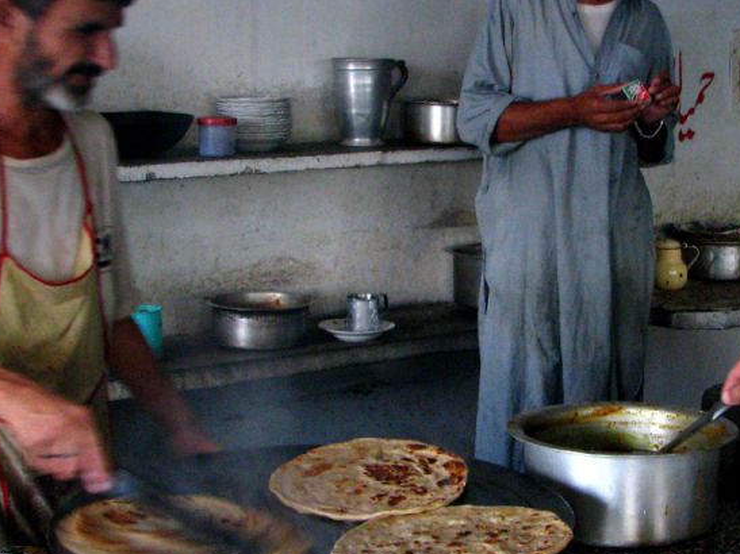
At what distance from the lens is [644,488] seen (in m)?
2.29

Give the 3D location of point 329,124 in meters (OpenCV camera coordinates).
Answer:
(-0.14, -0.55, 4.78)

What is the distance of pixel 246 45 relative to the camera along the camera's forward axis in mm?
4580

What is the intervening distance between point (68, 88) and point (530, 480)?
109cm

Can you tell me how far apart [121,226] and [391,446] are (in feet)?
2.48

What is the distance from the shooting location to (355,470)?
267 centimetres

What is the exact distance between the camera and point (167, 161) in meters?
4.09

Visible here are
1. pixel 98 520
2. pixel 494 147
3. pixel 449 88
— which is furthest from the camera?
pixel 449 88

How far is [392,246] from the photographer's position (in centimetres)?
497

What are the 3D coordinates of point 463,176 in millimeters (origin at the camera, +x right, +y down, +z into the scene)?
(366, -395, 5099)

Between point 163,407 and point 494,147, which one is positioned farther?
point 494,147

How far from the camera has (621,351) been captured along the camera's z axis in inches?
161

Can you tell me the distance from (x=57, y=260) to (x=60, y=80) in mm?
329

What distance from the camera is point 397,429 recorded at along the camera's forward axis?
504 cm

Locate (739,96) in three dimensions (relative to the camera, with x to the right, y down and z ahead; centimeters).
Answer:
(163, -80, 565)

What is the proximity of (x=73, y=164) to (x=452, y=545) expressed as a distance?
3.24 feet

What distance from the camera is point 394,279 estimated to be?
499 centimetres

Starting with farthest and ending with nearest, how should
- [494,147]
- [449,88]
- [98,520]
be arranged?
[449,88] → [494,147] → [98,520]

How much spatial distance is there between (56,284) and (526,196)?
1.90m

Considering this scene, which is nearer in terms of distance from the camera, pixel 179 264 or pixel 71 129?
pixel 71 129

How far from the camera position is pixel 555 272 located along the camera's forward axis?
3.99 metres

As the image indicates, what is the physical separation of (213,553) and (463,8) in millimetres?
3285
